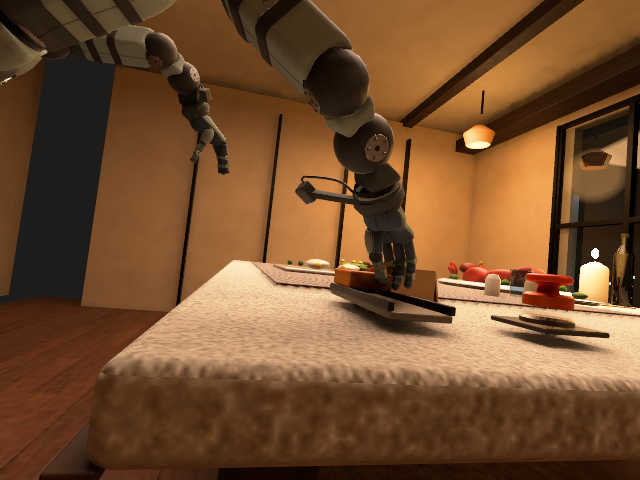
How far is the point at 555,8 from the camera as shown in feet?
8.956

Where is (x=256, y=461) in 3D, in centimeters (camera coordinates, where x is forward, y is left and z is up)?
(19.6, 3.5, -12.3)

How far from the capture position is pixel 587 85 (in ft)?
11.039

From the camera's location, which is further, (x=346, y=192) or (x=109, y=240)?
(x=346, y=192)

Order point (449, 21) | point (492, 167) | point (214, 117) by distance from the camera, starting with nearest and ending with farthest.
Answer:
point (449, 21), point (214, 117), point (492, 167)

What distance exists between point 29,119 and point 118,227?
1.814 meters

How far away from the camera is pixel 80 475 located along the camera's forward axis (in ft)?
0.578

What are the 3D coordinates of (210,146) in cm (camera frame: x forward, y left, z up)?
(465.1, 143.7, 122.7)

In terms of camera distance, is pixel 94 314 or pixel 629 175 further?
pixel 94 314

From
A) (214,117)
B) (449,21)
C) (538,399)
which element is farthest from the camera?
(214,117)

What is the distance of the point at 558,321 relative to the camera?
390mm

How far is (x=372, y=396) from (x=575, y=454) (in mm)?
156

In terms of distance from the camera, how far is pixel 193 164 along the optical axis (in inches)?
180.95

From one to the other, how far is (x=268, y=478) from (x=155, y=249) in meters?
4.628

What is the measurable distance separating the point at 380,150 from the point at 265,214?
4.463 meters

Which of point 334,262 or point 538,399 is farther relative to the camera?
point 334,262

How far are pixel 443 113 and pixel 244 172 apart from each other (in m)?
2.896

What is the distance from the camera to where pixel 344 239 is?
196.85 inches

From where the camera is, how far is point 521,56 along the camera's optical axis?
3555mm

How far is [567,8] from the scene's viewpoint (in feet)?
8.915

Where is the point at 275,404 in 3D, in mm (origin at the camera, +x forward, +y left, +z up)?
(198, 25, -92)

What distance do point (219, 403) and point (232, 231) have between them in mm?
4616

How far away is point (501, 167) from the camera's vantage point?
4902 mm
